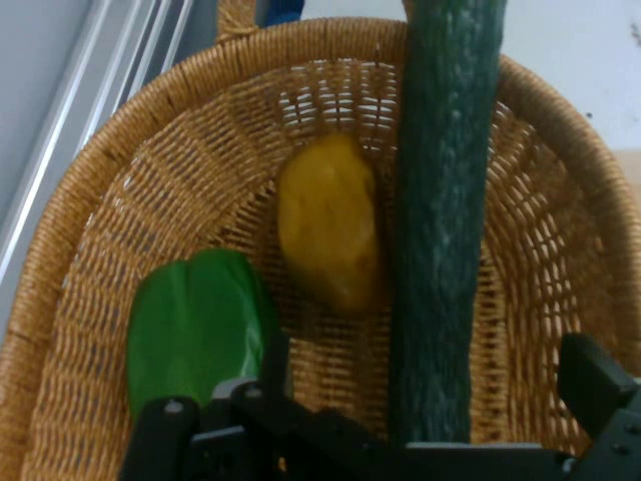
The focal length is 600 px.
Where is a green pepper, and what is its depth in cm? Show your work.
Pixel: (195, 330)
Opposite edges: (126, 355), (270, 302)
Span in the image = √((270 - 126)² + (355 - 302)²) = 153 px
True span ≈ 6.6 cm
Distance from the camera = focal length · true span / span in the image = 600 · 6.6 / 153 = 25.9 cm
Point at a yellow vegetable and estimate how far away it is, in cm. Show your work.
Pixel: (329, 221)
Opposite edges: (320, 137), (336, 312)
Span in the image = √((336 - 320)² + (312 - 137)²) = 176 px
True span ≈ 8.8 cm
Distance from the camera = focal length · true span / span in the image = 600 · 8.8 / 176 = 30.0 cm
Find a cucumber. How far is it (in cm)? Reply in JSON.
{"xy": [445, 200], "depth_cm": 23.8}
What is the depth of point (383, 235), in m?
0.277
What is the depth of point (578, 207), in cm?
25.6
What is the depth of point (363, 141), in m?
0.329
